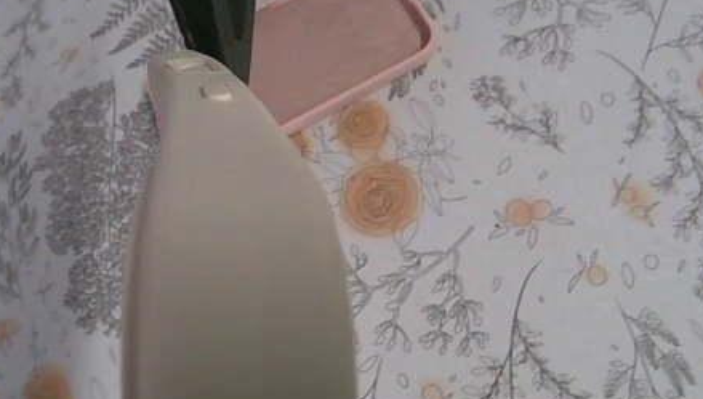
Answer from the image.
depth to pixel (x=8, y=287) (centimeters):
37.0
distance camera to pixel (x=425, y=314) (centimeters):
33.6
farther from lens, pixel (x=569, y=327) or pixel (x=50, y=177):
pixel (x=50, y=177)
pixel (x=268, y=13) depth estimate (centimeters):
39.3
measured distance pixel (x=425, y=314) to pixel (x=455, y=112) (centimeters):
10.3
